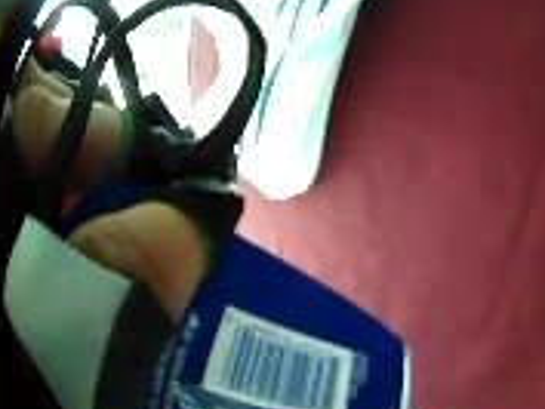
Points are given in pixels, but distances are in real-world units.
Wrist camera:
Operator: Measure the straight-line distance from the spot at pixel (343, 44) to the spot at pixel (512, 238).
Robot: 13cm
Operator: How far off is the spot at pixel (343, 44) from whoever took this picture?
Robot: 11cm
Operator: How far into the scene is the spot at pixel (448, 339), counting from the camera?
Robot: 13cm
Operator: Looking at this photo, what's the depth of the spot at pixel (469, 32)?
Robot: 6cm
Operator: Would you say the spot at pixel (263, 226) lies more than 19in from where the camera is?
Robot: nope
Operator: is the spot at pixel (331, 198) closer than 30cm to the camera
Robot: yep
